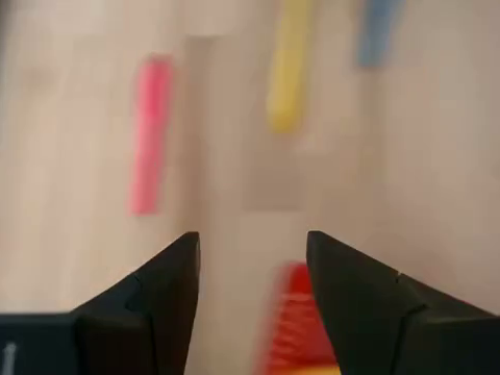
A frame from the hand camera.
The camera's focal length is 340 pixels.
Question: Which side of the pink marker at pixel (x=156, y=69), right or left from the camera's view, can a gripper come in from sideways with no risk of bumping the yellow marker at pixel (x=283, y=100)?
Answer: left

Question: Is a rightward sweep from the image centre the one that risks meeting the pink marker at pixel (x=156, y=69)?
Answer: no

